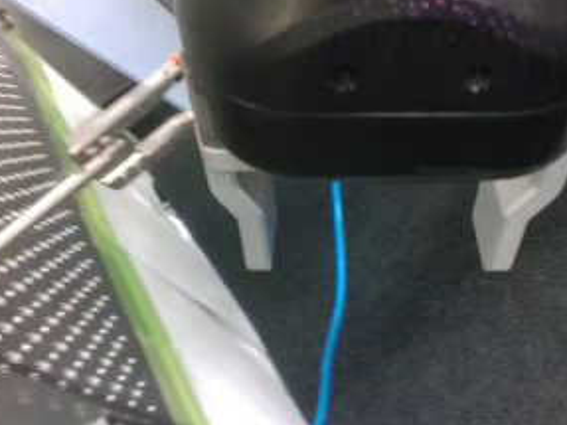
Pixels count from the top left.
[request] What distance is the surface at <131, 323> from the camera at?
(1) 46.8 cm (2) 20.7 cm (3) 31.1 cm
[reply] 1
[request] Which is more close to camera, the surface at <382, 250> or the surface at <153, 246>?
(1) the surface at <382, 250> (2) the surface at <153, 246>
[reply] 2
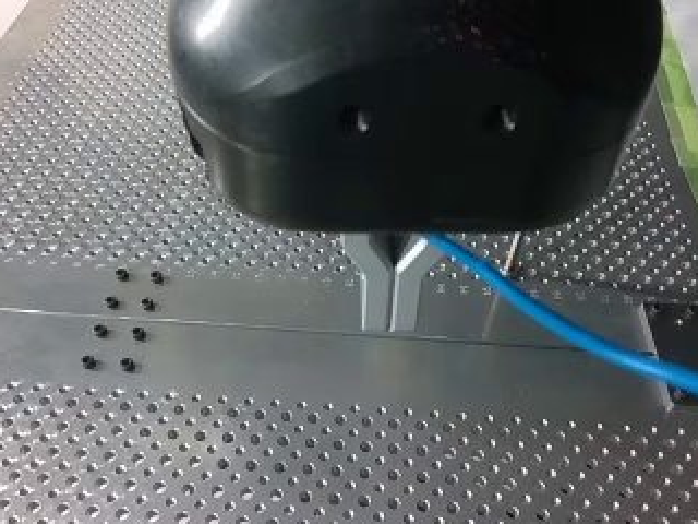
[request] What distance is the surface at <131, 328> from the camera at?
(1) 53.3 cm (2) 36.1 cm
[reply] 1
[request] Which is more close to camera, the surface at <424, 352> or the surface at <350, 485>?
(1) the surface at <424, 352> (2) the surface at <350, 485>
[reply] 2
